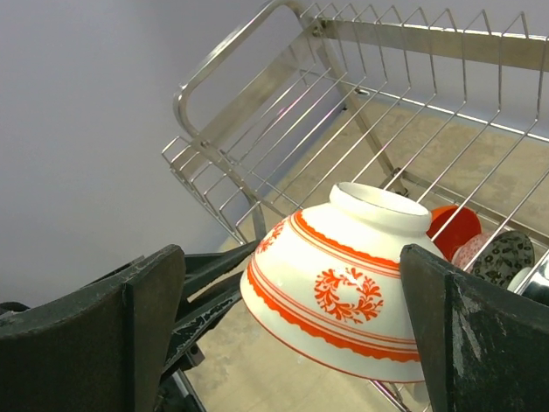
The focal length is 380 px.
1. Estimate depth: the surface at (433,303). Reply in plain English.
The range from the camera to the surface at (433,303) is 11.2 centimetres.
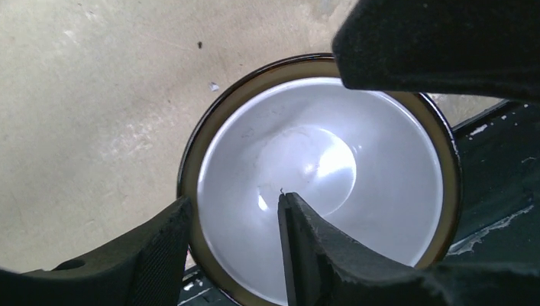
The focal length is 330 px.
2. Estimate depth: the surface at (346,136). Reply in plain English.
The range from the camera to the surface at (346,136) is 16.7 centimetres.
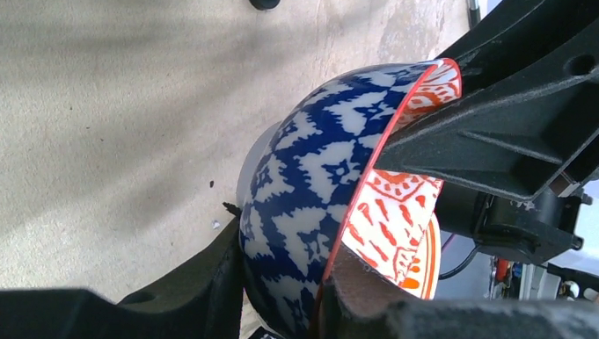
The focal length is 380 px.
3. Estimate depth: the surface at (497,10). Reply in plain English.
The range from the camera to the surface at (497,10) is 15.9 centimetres.
